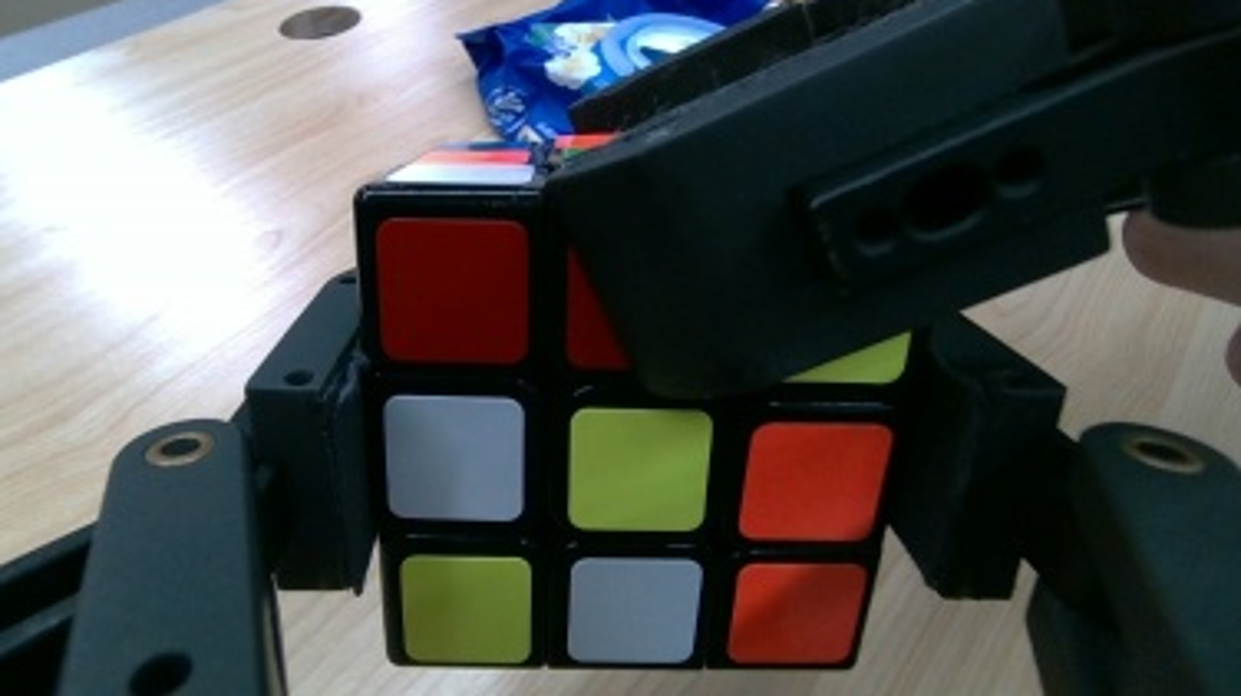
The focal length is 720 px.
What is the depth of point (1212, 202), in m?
0.07
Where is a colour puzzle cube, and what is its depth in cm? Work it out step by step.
Position in the image: (622, 526)
Endpoints: (368, 402), (902, 402)
Span in the image = 902 - 368 = 534 px
True span ~ 6.0 cm
Distance = focal length * true span / span in the image = 720 * 6.0 / 534 = 8.1 cm
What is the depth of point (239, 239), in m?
0.28
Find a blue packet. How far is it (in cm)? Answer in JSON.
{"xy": [549, 57], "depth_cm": 30.8}
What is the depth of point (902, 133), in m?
0.07
